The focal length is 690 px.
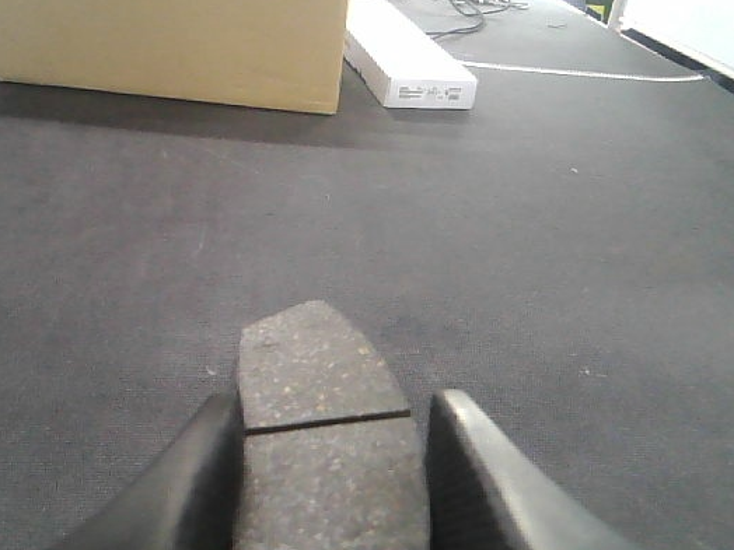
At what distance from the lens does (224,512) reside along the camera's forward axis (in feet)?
0.32

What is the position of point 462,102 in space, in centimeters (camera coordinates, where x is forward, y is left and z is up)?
(102.2, -14.0, 25.3)

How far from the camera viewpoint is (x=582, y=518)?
3.31 inches

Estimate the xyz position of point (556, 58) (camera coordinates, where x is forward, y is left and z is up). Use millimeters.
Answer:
(1386, -374, 430)

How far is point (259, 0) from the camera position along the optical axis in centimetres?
84.4

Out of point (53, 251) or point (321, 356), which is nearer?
point (321, 356)

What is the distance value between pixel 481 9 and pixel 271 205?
1.28 metres

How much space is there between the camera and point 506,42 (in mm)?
1460

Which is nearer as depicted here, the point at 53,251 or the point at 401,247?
the point at 53,251

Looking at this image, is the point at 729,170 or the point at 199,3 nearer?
the point at 199,3

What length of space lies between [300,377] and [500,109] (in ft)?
3.24

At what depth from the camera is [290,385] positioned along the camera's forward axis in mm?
121

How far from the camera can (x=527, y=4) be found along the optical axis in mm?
1876

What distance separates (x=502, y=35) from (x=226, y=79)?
0.83 metres

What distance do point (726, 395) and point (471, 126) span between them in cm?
54.9

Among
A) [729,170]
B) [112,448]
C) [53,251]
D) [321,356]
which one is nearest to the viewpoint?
[321,356]

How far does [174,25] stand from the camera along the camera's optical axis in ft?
2.79

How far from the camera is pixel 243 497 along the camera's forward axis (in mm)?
104

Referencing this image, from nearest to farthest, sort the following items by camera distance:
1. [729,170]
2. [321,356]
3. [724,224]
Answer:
[321,356], [724,224], [729,170]

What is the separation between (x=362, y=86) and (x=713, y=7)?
81.9cm

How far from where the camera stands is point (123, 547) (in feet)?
0.24

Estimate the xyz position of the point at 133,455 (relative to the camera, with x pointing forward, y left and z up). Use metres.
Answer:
(0.396, 0.135, -0.104)

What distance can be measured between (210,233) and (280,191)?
0.12 meters
